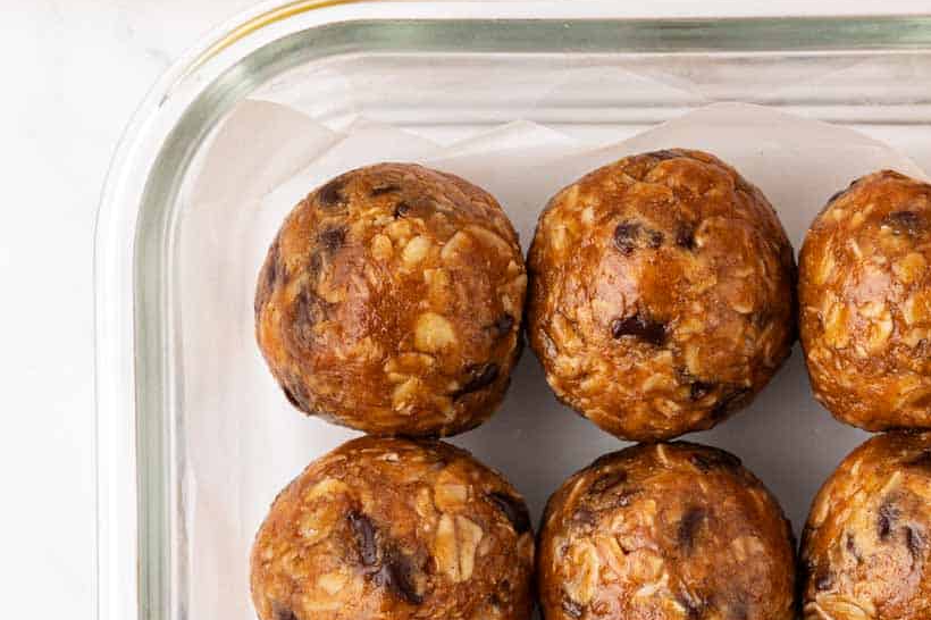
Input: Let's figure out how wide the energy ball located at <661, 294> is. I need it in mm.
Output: 39mm
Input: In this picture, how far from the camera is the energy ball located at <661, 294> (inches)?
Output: 14.3in
